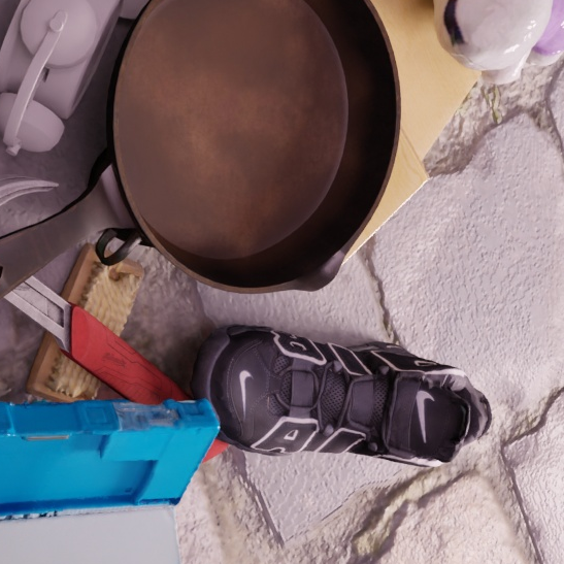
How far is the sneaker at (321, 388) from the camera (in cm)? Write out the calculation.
Opposite edges: (192, 381), (491, 422)
Actual size across the line of sight ≈ 22.4 cm
Apparent size = √((491 - 192)² + (422 - 381)²) = 302 px
Focal length ≈ 950 px
Depth = focal length · actual size / apparent size = 950 · 22.4 / 302 = 70.5 cm
